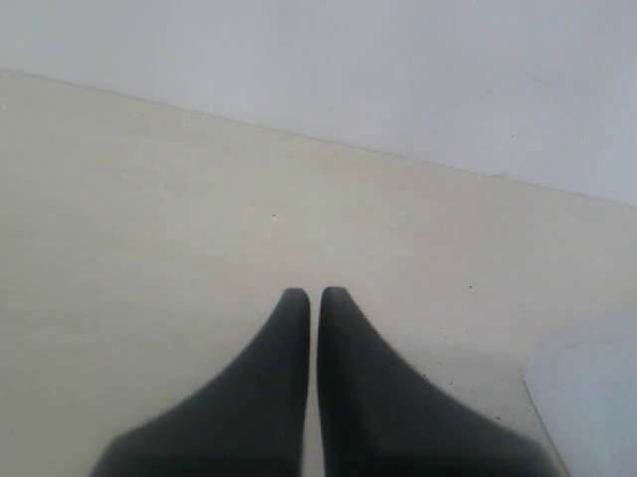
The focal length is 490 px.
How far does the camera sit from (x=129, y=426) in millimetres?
292

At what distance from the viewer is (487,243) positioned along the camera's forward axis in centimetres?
55.5

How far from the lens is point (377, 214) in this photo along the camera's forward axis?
0.56 m

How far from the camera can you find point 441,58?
0.63 meters

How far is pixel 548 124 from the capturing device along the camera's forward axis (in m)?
0.67

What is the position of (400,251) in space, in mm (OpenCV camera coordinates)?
(86, 36, 503)

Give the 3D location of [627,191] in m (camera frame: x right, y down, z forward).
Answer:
(0.455, -0.037, 0.725)

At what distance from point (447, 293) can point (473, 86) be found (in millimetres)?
317

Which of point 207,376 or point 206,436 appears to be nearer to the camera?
point 206,436

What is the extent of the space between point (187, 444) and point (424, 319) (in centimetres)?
39.0

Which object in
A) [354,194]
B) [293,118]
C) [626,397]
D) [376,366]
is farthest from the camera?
[293,118]

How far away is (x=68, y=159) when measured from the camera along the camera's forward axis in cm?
50.8

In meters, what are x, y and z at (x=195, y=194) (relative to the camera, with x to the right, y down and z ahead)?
(-0.125, -0.023, 0.506)

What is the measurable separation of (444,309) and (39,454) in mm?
320

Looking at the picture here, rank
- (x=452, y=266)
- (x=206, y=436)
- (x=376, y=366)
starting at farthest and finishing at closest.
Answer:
(x=452, y=266) > (x=376, y=366) > (x=206, y=436)

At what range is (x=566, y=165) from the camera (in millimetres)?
703

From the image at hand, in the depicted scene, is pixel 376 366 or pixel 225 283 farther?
pixel 225 283

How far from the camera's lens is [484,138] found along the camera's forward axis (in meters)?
0.69

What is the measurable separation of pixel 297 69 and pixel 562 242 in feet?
1.30

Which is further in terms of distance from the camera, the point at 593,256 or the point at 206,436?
the point at 593,256

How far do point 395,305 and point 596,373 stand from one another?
156 mm

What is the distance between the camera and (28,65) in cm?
65.1

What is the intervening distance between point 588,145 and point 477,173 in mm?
149
